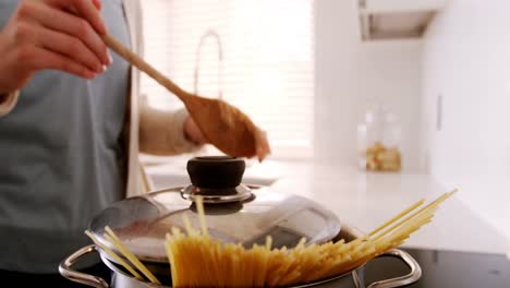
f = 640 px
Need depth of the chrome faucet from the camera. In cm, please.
about 177.5 cm

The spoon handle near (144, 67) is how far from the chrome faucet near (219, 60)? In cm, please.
about 116.3 cm

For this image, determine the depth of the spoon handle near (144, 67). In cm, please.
about 62.3 cm

